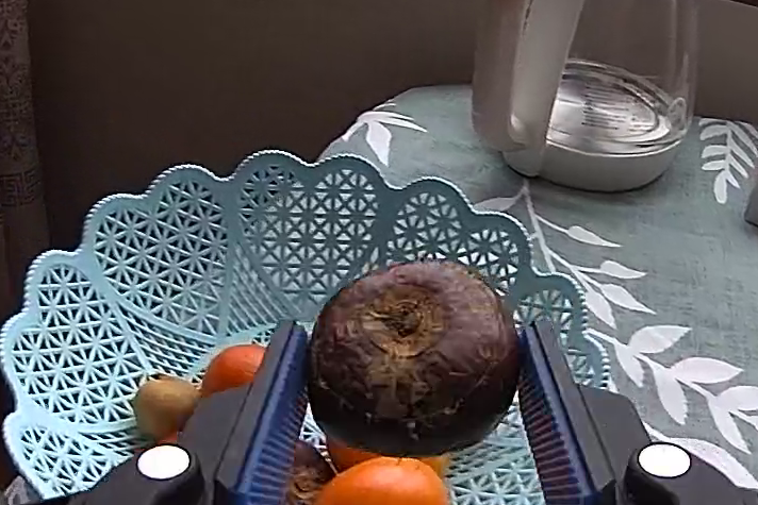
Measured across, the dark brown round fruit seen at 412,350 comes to 1.5 inches.
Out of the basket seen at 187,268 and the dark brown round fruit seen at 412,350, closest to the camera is the dark brown round fruit.
